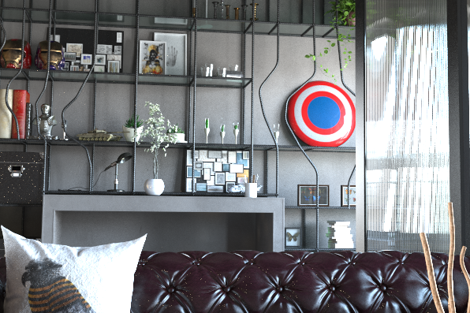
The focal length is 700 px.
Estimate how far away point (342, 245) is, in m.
6.929
